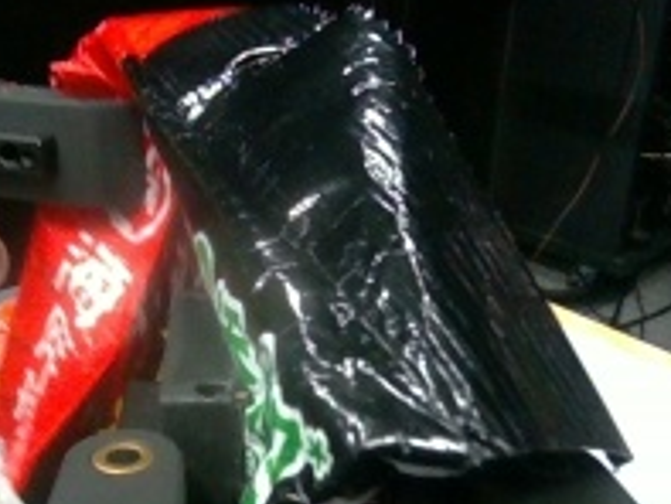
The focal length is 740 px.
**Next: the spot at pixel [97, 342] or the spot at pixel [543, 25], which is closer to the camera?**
Going with the spot at pixel [97, 342].

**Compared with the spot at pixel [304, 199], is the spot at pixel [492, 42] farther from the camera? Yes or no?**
yes

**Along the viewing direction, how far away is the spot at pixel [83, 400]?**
17.0 cm.

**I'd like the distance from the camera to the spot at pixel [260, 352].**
Approximately 7.6 cm.

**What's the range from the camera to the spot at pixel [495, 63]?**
The spot at pixel [495, 63] sits about 151.9 cm away.

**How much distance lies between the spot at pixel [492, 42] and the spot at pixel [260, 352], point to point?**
My estimate is 151.7 cm.

